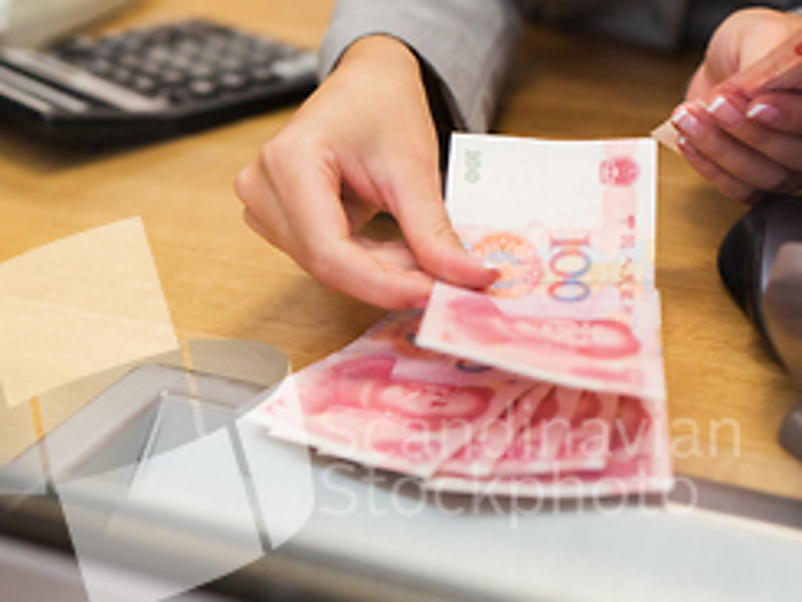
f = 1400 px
Compute the norm of the vector from the calculator @ [139, 80] to the 100 yuan banknote @ [554, 263].
Answer: 13.5 inches
Tell me the distance from the viewpoint to the 100 yuan banknote @ [554, 263].
Answer: 22.4 inches
Next: the calculator @ [139, 80] or the red banknote @ [391, 404], which is closer to the camera?
Answer: the red banknote
